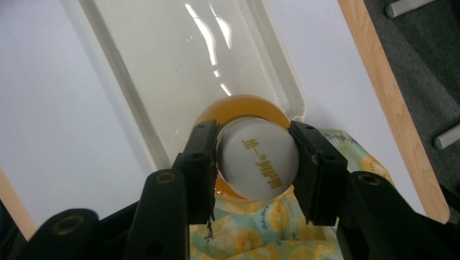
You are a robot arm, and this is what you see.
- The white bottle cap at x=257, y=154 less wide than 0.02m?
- No
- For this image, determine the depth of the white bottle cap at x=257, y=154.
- Estimated at 0.086m.
